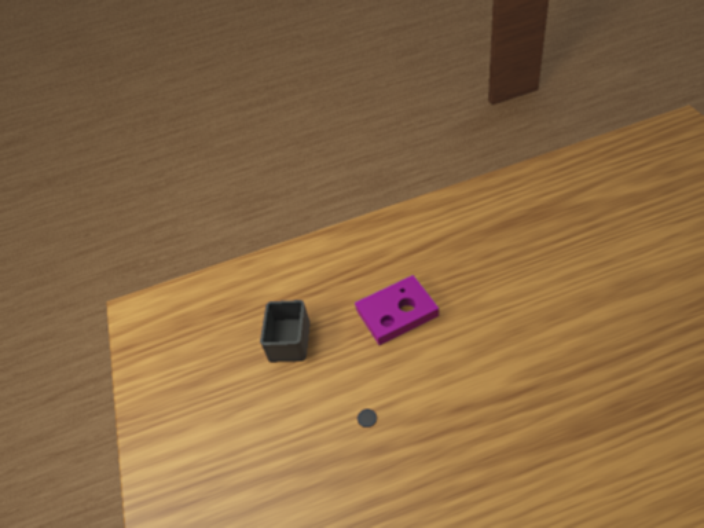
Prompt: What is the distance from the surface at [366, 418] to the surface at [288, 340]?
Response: 155 millimetres.

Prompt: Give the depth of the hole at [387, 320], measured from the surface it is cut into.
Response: 12 millimetres.

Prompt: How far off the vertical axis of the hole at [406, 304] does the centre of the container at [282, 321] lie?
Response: 160 millimetres.

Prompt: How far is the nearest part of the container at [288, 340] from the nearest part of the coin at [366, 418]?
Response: 104 millimetres.

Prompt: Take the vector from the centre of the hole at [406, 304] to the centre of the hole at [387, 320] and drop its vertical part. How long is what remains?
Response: 35 millimetres.

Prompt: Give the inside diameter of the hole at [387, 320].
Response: 19 millimetres.

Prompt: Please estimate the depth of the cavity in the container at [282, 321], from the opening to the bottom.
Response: 38 millimetres.

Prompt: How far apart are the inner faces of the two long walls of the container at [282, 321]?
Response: 44 millimetres.

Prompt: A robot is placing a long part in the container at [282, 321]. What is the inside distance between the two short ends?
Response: 61 millimetres.

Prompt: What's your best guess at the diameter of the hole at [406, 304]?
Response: 23 millimetres.

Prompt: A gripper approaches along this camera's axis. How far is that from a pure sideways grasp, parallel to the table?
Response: 48°.

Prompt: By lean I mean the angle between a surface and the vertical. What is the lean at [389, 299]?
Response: 89°.

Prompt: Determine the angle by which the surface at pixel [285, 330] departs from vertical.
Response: 90°.

